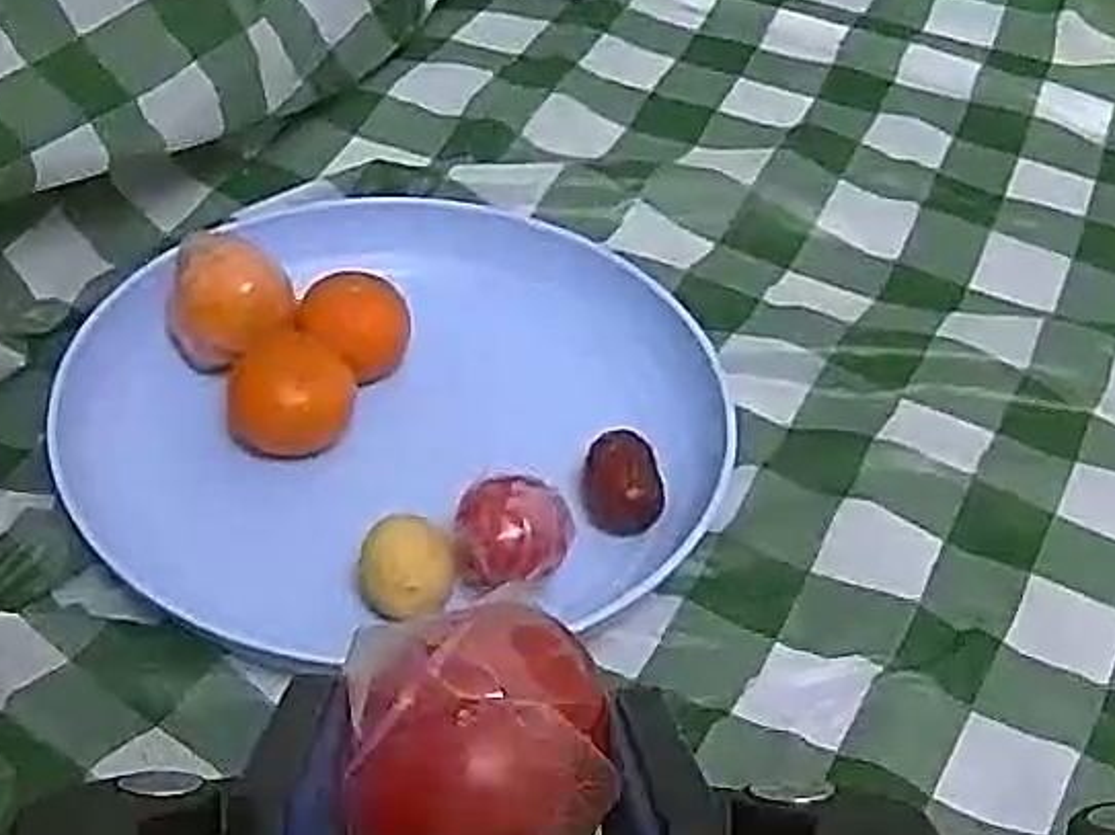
Prompt: If the arms must not cross, with one working from the image's left and the other from its right, which object goes to the left arm, the wrinkled brown date near (623, 491) or the small brownish-yellow round fruit near (407, 565)?
Response: The small brownish-yellow round fruit

Prompt: Does moving the wrinkled brown date near (623, 491) rightward, as the camera sees it, eat into the gap between it and the orange near (292, 399)?
Response: No

Prompt: If each object's y is its pixel distance from the top edge of the image, which is nearer zero, the orange near (292, 399) or the small brownish-yellow round fruit near (407, 565)?
Response: The orange

